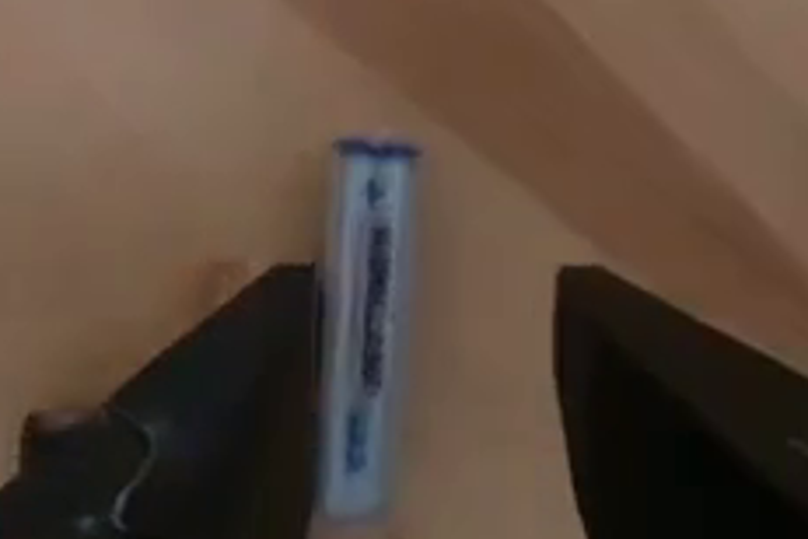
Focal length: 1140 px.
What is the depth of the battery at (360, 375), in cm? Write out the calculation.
True size ≈ 4.5 cm
Opposite edges: (351, 520), (377, 140)
Apparent size = √((377 − 351)² + (520 − 140)²) = 381 px
Depth = focal length × true size / apparent size = 1140 × 4.5 / 381 = 13.5 cm
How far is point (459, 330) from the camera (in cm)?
13.7
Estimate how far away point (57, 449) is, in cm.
6.9
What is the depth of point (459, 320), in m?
0.136
